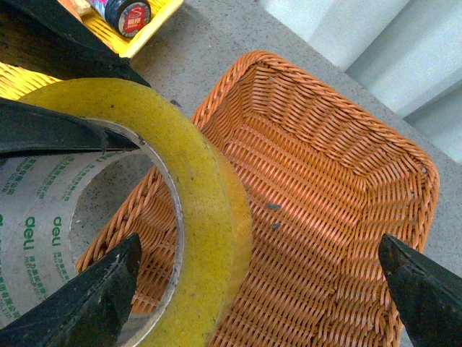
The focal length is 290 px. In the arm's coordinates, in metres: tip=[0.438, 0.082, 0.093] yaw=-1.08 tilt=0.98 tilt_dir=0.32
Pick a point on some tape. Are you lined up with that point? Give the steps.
Tape: pixel (214, 220)
Going straight down, the gripper lands at: (251, 243)
Error right in the picture ≈ -0.017 m
Error up in the picture ≈ 0.002 m
Picture right, in the arm's axes = (cos(yaw), sin(yaw)) = (cos(-1.08), sin(-1.08)) = (0.471, -0.882)
Picture up, in the arm's axes = (-sin(yaw), cos(yaw)) = (0.882, 0.471)
Move = error right × picture right + error up × picture up = -0.017 × (0.471, -0.882) + 0.002 × (0.882, 0.471) = (-0.006, 0.016) m
Target = tip + move = (0.438, 0.082) + (-0.006, 0.016) = (0.432, 0.098) m
Distance to move = √((-0.006)² + 0.016²) = 0.017 m
Lined up (within 0.02 m)? 0.017 < 0.02, so yes
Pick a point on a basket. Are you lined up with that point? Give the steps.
Basket: pixel (333, 180)
Going straight down, the gripper lands at: (251, 243)
Error right in the picture ≈ 0.153 m
Error up in the picture ≈ 0.114 m
Picture right, in the arm's axes = (cos(yaw), sin(yaw)) = (cos(-1.08), sin(-1.08)) = (0.471, -0.882)
Picture up, in the arm's axes = (-sin(yaw), cos(yaw)) = (0.882, 0.471)
Move = error right × picture right + error up × picture up = 0.153 × (0.471, -0.882) + 0.114 × (0.882, 0.471) = (0.173, -0.081) m
Target = tip + move = (0.438, 0.082) + (0.173, -0.081) = (0.611, 0.001) m
Distance to move = √(0.173² + (-0.081)²) = 0.191 m
Lined up (within 0.02 m)? 0.191 ≥ 0.02, so no
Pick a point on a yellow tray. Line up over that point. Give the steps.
Yellow tray: pixel (18, 81)
Going straight down, the gripper lands at: (251, 243)
Error right in the picture ≈ -0.182 m
Error up in the picture ≈ 0.178 m
Picture right, in the arm's axes = (cos(yaw), sin(yaw)) = (cos(-1.08), sin(-1.08)) = (0.471, -0.882)
Picture up, in the arm's axes = (-sin(yaw), cos(yaw)) = (0.882, 0.471)
Move = error right × picture right + error up × picture up = -0.182 × (0.471, -0.882) + 0.178 × (0.882, 0.471) = (0.071, 0.244) m
Target = tip + move = (0.438, 0.082) + (0.071, 0.244) = (0.509, 0.326) m
Distance to move = √(0.071² + 0.244²) = 0.254 m
Already lined up (within 0.02 m)? 0.254 ≥ 0.02, so no
